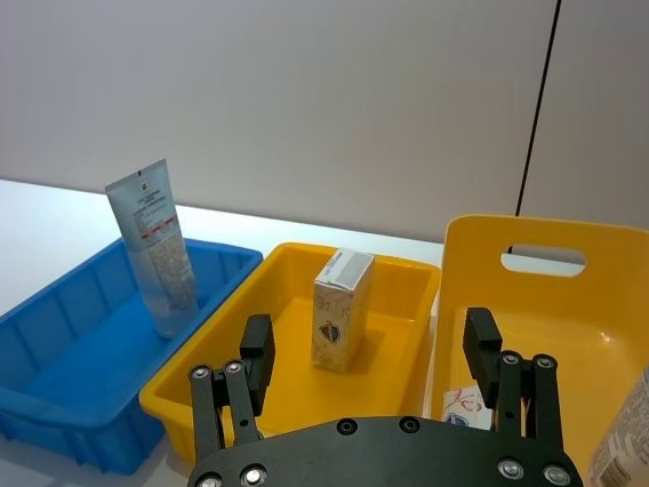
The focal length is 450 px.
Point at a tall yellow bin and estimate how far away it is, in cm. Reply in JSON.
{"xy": [602, 319], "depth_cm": 46.4}
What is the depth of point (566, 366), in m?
0.428
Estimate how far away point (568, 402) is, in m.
0.392
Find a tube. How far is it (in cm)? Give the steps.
Pixel: (142, 202)
Endpoints: (130, 261), (184, 242)
Span in the image = sqrt((184 - 130)^2 + (261 - 242)^2) = 57 px
Physical span: about 4.8 cm
Depth = focal length * physical span / span in the image = 450 * 4.8 / 57 = 37.9 cm
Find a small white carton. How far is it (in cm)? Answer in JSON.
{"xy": [343, 280], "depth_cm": 36.5}
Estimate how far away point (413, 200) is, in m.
0.579
